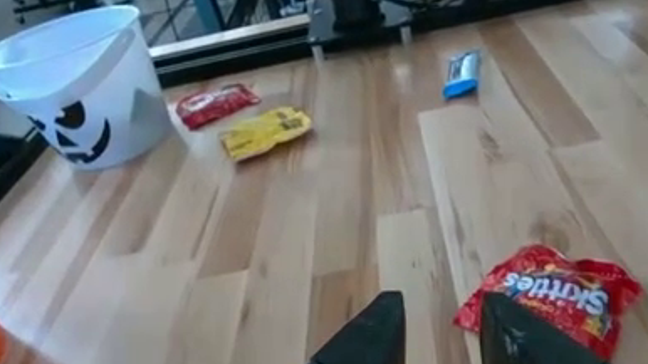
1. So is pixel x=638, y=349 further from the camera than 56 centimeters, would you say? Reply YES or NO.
NO
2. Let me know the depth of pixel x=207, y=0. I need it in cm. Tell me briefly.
From the lens, pixel x=207, y=0 is about 172.1 centimeters away.
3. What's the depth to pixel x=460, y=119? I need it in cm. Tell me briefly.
From where the picture was taken, pixel x=460, y=119 is about 46.6 centimeters away.
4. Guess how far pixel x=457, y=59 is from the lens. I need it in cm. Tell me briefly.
Pixel x=457, y=59 appears at a camera distance of 54.8 centimeters.
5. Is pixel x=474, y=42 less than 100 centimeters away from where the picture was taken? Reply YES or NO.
YES
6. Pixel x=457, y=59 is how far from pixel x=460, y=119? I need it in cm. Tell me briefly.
A straight line from pixel x=460, y=119 to pixel x=457, y=59 would be 10.9 centimeters long.
